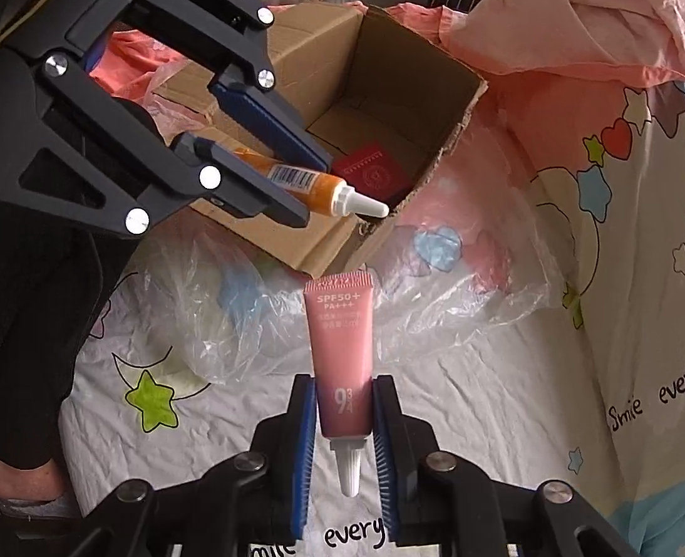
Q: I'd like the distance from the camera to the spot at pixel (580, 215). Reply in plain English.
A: The spot at pixel (580, 215) lies at roughly 16.6 in from the camera.
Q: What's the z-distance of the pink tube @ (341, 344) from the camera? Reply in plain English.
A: The depth of the pink tube @ (341, 344) is 4.7 in.
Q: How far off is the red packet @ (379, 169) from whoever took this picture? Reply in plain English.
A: From where the picture was taken, the red packet @ (379, 169) is about 16.5 in away.
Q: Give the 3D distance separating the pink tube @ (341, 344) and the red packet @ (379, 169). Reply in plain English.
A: The pink tube @ (341, 344) and the red packet @ (379, 169) are 13.2 in apart.
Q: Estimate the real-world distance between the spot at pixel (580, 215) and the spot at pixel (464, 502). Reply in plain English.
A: The real-world distance between the spot at pixel (580, 215) and the spot at pixel (464, 502) is approximately 18.6 in.
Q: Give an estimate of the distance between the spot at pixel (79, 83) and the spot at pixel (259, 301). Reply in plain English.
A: The spot at pixel (79, 83) and the spot at pixel (259, 301) sit about 10.8 in from each other.
